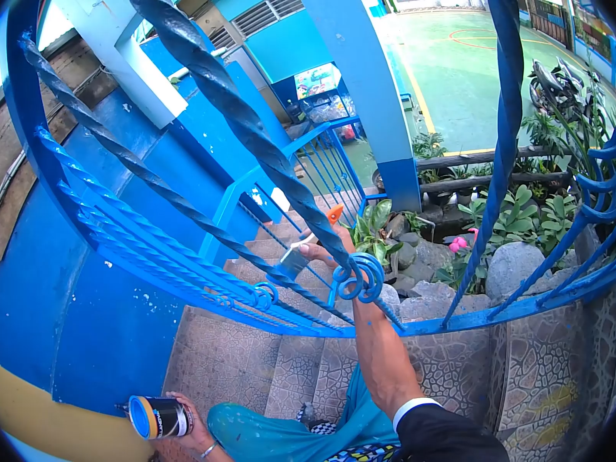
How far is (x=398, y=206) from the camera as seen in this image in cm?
229.0

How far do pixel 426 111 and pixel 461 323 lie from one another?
432.2 cm

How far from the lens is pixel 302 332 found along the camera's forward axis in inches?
37.01

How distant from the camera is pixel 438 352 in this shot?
0.57 metres

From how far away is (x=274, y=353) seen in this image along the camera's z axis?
4.371 ft

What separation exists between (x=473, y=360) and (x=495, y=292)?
0.22m

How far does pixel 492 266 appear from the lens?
24.13 inches

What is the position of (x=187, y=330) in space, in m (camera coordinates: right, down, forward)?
(-1.076, 0.899, 1.793)

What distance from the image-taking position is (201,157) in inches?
87.38

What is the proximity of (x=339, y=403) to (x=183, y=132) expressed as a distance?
8.005 ft

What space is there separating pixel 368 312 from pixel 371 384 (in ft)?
0.47

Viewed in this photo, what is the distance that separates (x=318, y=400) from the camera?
77.9 centimetres

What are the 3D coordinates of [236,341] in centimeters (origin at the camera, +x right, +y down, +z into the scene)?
(-50.4, 79.3, 150.3)

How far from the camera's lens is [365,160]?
10.715ft

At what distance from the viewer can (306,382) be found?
3.264 feet

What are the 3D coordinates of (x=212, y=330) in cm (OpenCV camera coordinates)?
(-75.4, 80.0, 166.2)
